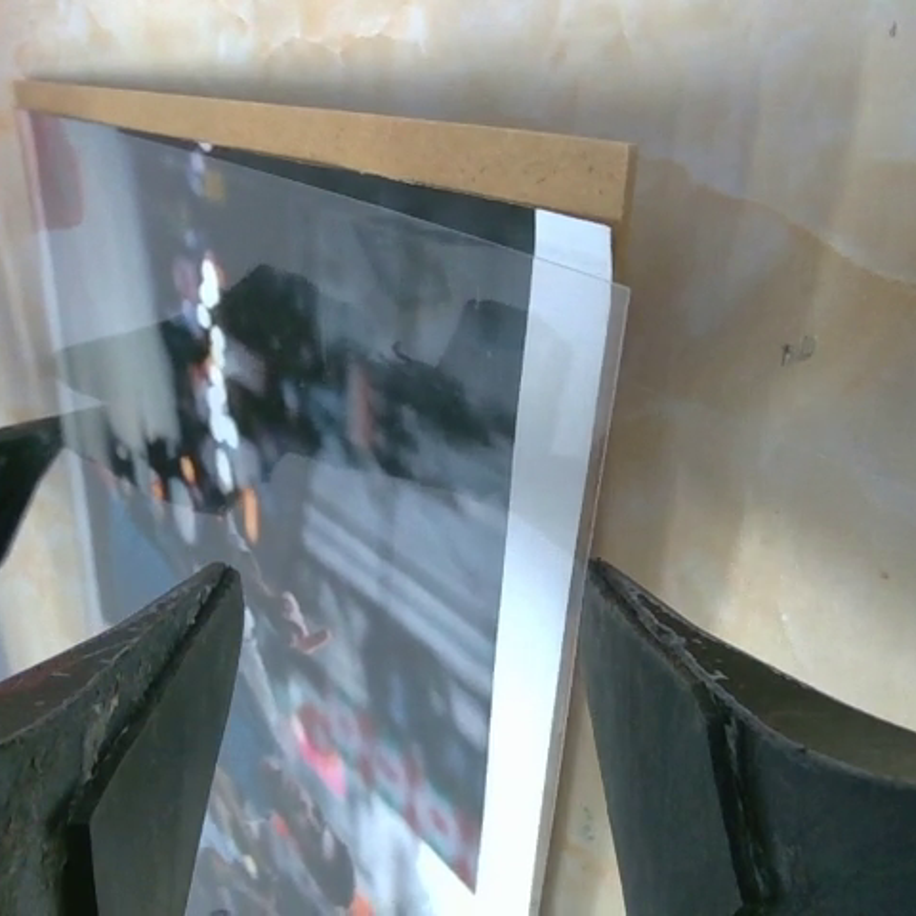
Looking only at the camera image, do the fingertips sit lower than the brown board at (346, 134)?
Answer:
Yes.
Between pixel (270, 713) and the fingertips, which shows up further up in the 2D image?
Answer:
The fingertips.
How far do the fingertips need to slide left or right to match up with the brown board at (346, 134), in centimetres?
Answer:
Left by 1.5cm.
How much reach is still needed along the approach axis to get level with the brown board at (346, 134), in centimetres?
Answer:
10.2cm.
